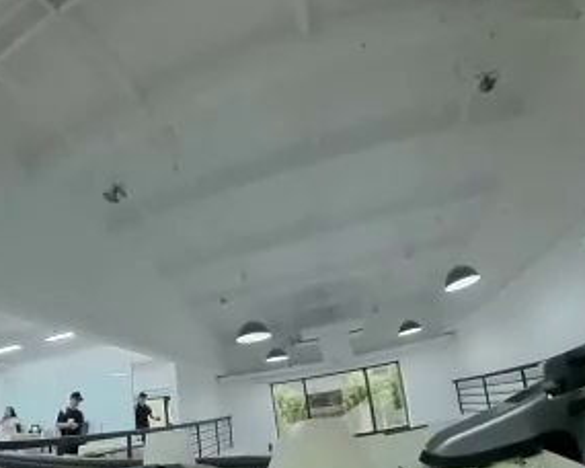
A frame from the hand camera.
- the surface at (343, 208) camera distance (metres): 4.89
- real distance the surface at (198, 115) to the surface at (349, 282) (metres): 4.79
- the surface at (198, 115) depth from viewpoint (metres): 2.88
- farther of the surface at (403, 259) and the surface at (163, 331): surface at (403, 259)
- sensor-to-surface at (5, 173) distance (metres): 2.09
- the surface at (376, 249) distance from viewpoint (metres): 5.96
